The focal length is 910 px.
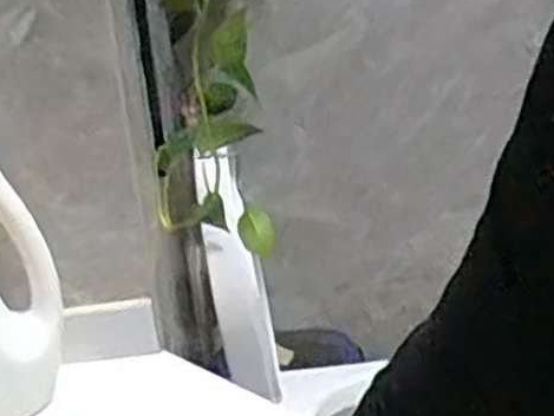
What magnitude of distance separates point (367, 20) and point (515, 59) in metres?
0.279

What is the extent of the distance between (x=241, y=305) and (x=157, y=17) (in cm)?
35.0

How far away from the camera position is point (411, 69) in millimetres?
1578

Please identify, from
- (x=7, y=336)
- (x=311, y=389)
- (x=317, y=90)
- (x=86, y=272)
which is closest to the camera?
(x=7, y=336)

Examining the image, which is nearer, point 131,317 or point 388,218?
point 131,317

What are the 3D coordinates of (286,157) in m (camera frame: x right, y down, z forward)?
(0.017, -0.089, 1.604)

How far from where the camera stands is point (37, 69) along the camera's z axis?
67.3cm

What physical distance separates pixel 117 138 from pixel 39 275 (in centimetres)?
12.4

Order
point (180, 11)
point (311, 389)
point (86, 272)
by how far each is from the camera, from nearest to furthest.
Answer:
point (86, 272) → point (180, 11) → point (311, 389)

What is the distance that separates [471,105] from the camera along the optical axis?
1620 millimetres

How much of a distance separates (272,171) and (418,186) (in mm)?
273

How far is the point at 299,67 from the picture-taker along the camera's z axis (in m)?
1.529

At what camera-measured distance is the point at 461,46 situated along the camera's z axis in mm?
1578

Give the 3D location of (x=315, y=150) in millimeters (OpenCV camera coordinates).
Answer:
(69, -101, 1611)

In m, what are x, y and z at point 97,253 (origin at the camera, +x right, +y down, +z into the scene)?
(-0.149, 0.038, 0.746)

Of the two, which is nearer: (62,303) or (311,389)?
(62,303)

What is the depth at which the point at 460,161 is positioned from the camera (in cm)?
165.7

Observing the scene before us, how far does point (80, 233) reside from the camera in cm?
73.7

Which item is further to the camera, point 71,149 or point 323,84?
point 323,84

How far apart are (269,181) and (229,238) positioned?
62.3 cm

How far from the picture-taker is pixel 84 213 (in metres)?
0.732

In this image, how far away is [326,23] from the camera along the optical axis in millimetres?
1519

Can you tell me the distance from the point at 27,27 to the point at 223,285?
0.452 metres
